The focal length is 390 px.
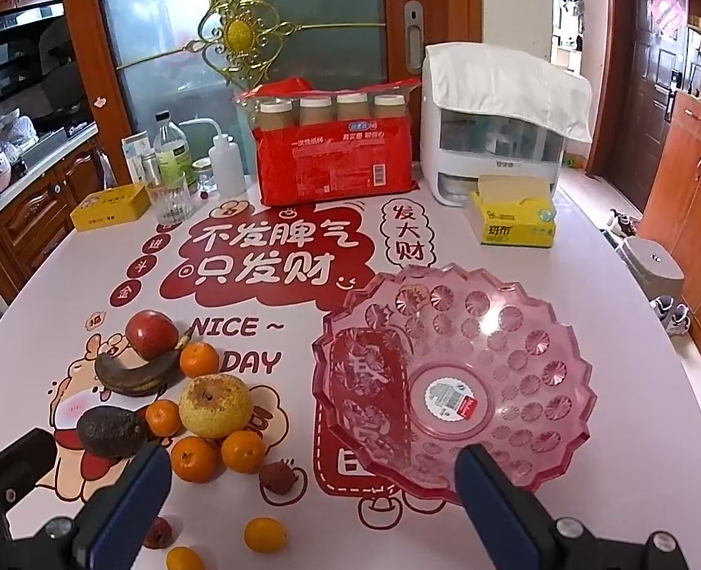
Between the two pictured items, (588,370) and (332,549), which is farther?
(588,370)

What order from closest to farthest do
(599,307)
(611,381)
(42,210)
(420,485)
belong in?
(420,485) < (611,381) < (599,307) < (42,210)

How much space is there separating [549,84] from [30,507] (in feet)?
3.073

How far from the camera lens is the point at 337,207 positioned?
68.9 cm

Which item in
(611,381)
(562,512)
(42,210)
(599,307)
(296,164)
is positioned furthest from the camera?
(42,210)

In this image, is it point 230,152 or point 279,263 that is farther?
point 230,152

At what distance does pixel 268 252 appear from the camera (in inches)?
23.16

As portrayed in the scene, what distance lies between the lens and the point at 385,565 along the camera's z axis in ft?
0.829

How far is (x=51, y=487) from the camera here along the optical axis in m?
0.281

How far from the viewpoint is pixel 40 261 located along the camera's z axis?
1.267m

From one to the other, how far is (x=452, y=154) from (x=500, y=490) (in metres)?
0.600

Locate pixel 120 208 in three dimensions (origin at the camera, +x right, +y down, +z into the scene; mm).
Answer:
(-477, -178, 695)

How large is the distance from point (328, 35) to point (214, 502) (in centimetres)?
81.1

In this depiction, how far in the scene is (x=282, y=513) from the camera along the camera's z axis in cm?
28.9

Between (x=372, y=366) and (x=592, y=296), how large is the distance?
0.372 m

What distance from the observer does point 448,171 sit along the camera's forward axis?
62.8 centimetres

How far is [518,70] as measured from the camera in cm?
51.7

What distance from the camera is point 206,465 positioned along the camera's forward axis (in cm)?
29.8

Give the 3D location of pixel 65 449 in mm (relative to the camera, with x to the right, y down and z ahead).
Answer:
(-329, 180, 321)

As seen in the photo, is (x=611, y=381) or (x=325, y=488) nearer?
(x=325, y=488)

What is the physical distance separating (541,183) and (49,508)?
2.731 ft

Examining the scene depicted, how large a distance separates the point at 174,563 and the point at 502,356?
1.269ft

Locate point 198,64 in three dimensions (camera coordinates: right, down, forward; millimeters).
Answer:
(-313, -497, 692)
